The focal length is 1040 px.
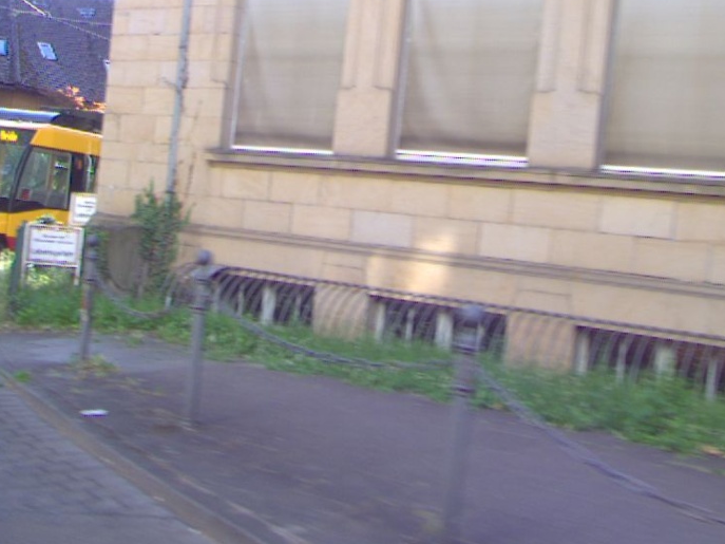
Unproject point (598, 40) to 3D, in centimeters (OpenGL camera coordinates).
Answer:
(248, 233, -1093)

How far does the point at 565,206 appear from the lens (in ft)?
36.3

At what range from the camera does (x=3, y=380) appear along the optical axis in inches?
299

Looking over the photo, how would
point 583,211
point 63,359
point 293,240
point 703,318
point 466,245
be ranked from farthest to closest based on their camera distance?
point 293,240
point 466,245
point 583,211
point 703,318
point 63,359

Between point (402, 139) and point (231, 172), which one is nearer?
point (402, 139)

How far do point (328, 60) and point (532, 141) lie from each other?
3.11 metres

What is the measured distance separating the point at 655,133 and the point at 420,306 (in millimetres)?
3043

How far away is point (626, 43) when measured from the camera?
11.0 m

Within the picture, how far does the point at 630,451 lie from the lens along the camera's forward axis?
23.0ft

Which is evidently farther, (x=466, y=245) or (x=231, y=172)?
(x=231, y=172)

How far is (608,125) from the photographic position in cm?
1108

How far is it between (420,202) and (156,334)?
3.35 m

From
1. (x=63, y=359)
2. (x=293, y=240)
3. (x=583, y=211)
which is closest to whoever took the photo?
(x=63, y=359)

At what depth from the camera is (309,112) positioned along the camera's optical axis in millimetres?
13192

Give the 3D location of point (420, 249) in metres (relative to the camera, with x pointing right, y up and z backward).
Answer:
(0.67, 0.24, -11.96)

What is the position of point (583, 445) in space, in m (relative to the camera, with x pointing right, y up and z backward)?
(1.46, -1.11, -6.99)

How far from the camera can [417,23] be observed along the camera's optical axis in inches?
486

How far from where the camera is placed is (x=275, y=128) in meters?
13.4

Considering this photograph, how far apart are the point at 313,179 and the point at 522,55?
9.69 ft

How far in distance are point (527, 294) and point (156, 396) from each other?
5197 mm

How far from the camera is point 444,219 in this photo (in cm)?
1182

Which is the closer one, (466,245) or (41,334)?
(41,334)

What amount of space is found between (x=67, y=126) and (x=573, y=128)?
568 inches
